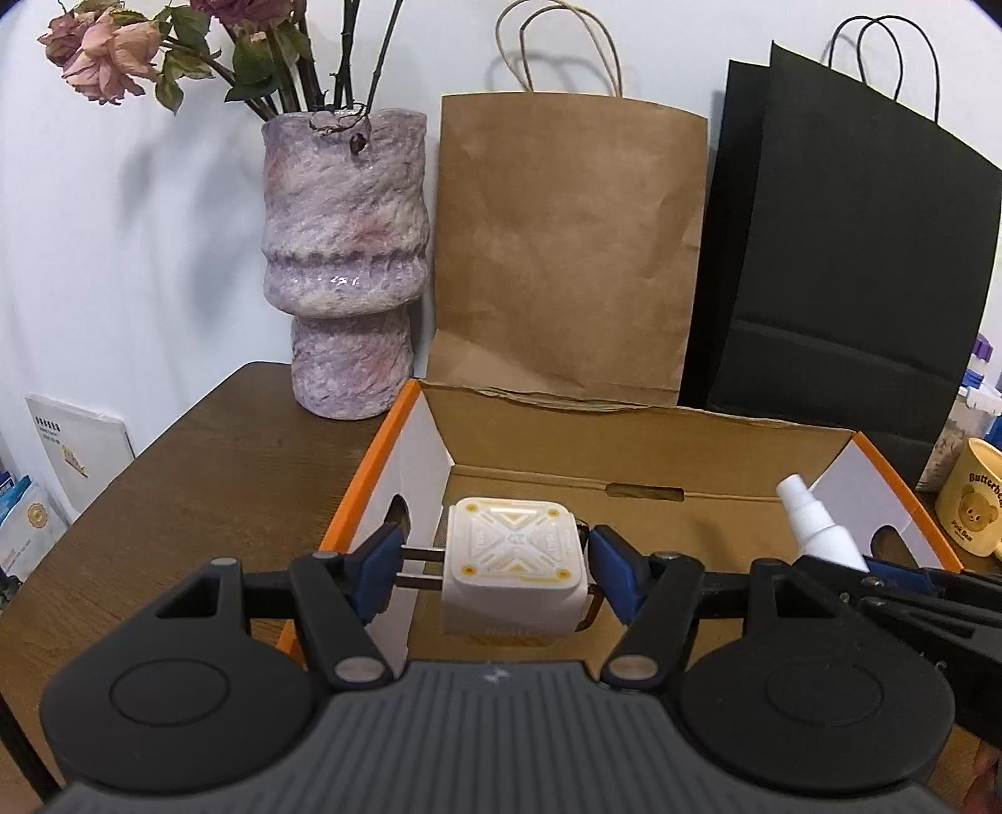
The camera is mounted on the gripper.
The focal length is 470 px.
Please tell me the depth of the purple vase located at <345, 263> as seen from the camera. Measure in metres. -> The purple vase located at <345, 263> is at a depth of 0.294 m.
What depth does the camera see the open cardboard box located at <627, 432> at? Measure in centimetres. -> The open cardboard box located at <627, 432> appears at a camera distance of 29.6 cm.
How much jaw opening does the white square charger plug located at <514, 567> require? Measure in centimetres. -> The physical width of the white square charger plug located at <514, 567> comes out to 4.1 cm.
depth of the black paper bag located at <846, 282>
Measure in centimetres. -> From the viewpoint of this photo, the black paper bag located at <846, 282> is 25.1 cm away.
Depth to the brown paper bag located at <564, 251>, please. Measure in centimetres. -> From the viewpoint of this photo, the brown paper bag located at <564, 251> is 32.1 cm away.
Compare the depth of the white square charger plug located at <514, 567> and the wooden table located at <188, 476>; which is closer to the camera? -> Of the two, the white square charger plug located at <514, 567> and the wooden table located at <188, 476>, the one nearest the camera is the white square charger plug.
